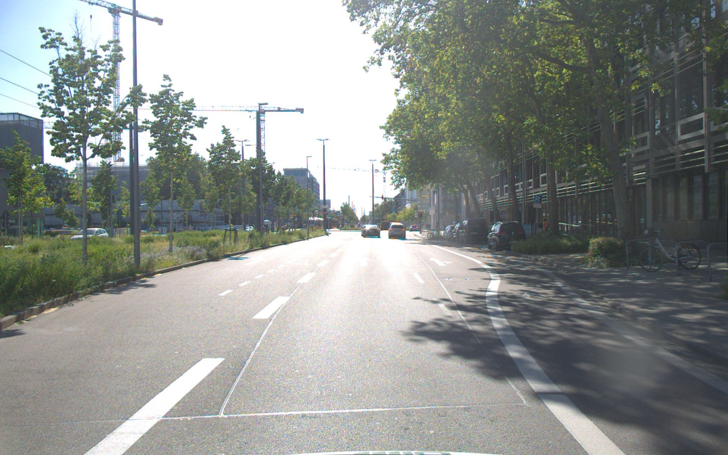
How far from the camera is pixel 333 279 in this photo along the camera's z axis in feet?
54.4

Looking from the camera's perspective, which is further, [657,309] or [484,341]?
[657,309]

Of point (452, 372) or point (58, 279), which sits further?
point (58, 279)

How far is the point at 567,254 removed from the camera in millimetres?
25884

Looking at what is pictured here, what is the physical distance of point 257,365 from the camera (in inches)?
259

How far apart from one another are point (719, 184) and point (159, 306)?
23753mm

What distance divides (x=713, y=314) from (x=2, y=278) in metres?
12.4

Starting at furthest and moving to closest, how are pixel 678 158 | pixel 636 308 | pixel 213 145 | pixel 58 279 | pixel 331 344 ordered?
pixel 213 145 > pixel 678 158 > pixel 58 279 > pixel 636 308 > pixel 331 344

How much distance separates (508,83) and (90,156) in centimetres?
1376

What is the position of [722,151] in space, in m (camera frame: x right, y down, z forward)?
(13.59, -2.65, 23.56)

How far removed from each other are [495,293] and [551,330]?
4500 mm

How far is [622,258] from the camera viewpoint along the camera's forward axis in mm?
20617

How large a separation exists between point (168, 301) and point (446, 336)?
6181mm

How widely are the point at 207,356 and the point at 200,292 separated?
6.85 m

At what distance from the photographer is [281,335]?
8442mm

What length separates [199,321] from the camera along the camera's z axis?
9550 mm

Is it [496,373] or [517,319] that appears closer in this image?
[496,373]

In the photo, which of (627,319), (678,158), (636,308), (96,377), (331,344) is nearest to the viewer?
(96,377)

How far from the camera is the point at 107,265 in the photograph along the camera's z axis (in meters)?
15.4

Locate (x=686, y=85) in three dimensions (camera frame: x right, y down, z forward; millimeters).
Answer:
(14649, -6100, 28292)

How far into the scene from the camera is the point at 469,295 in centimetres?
1311

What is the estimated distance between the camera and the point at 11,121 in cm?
6657

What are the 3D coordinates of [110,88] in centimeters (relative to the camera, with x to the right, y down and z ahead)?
(-639, -317, 1509)
